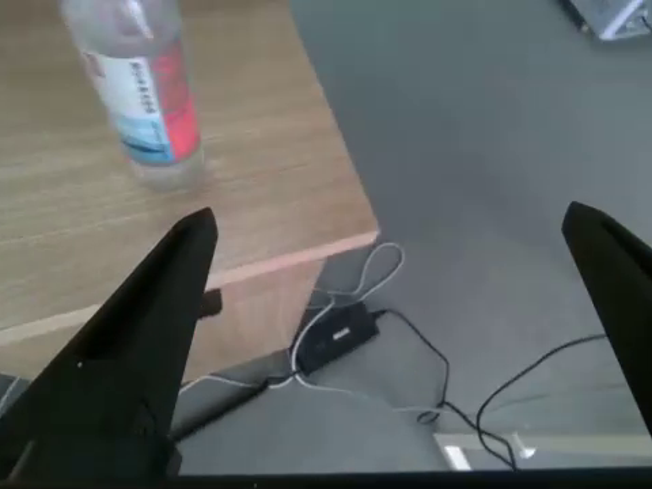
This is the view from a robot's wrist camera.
Operator: Need the closer of point 480,423 and point 522,169 to the camera.
Robot: point 480,423
Operator: For this image, determine the depth of point 264,405. Measure in cm. Roughly is fine.
Robot: 103
Operator: How far into the scene is point 338,281, counting from the camera, in cm? Roughly is fine.
Robot: 120
Operator: Q: distance between point 474,371 and point 504,385, in cm? Roughly is fine.
Robot: 10
Operator: What is the distance between the camera and point 375,352, in cm? Roughly is fine.
Robot: 113
Operator: Say the depth of point 474,371. Measure in cm. Roughly is fine.
Robot: 117
